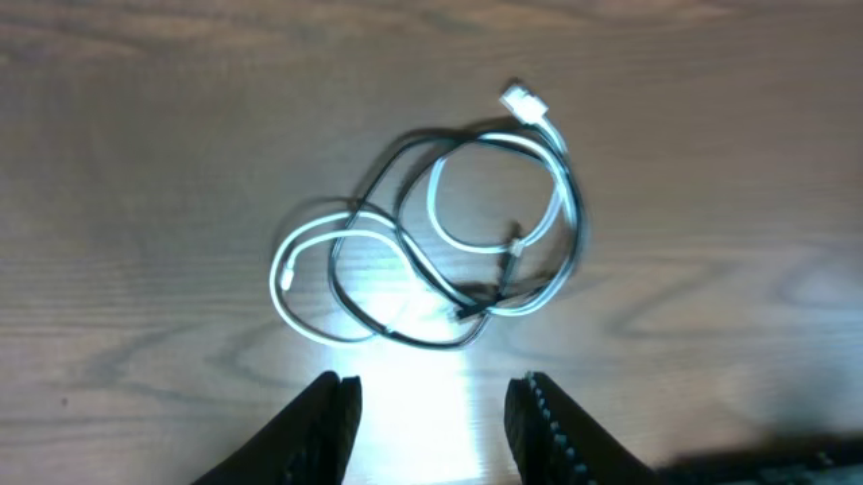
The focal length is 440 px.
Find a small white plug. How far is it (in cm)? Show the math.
Position in the image: (519, 100)
Edges: (508, 87), (541, 121)
Apparent span = sqrt((541 - 508)**2 + (121 - 87)**2) = 47 px
Real span ~ 3.1 cm
Distance from the camera = focal length * real span / apparent span = 440 * 3.1 / 47 = 29.0 cm
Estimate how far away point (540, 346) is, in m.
0.352
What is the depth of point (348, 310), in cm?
32.5
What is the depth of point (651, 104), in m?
0.297
